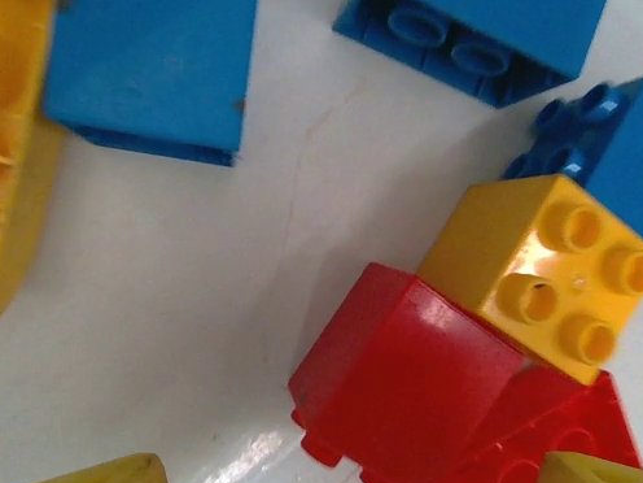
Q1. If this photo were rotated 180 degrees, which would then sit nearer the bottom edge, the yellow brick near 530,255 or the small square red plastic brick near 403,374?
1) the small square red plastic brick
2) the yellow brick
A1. 2

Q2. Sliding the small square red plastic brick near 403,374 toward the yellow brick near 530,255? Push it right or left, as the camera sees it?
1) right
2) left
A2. 1

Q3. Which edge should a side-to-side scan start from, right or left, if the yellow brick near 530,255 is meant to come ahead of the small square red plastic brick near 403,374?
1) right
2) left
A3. 1

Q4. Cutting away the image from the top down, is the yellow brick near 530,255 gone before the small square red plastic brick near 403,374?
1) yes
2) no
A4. 1

